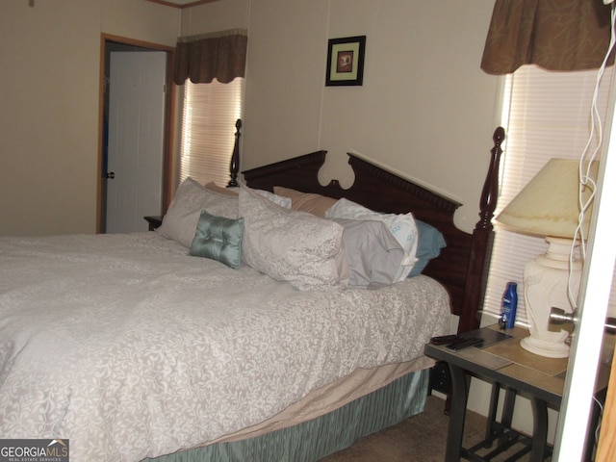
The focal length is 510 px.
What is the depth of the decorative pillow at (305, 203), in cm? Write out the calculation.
Edges: (273, 187), (334, 203)
Real span ≈ 36.4 cm
Span in the image = √((334 − 273)² + (203 − 187)²) = 63 px
Distance from the camera = focal length × real span ÷ span in the image = 510 × 36.4 ÷ 63 = 294.7 cm
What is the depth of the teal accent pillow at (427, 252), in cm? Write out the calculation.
Edges: (417, 219), (410, 277)
Real span ≈ 28.5 cm
Span in the image = √((417 − 410)² + (277 − 219)²) = 58 px
Distance from the camera = focal length × real span ÷ span in the image = 510 × 28.5 ÷ 58 = 250.6 cm
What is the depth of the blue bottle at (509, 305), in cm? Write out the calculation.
Edges: (511, 281), (507, 329)
Real span ≈ 21.1 cm
Span in the image = √((511 − 507)² + (329 − 281)²) = 48 px
Distance from the camera = focal length × real span ÷ span in the image = 510 × 21.1 ÷ 48 = 224.2 cm
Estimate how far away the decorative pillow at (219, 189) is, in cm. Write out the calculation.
Edges: (204, 185), (238, 193)
Real span ≈ 22.2 cm
Span in the image = √((238 − 204)² + (193 − 185)²) = 35 px
Distance from the camera = focal length × real span ÷ span in the image = 510 × 22.2 ÷ 35 = 323.5 cm
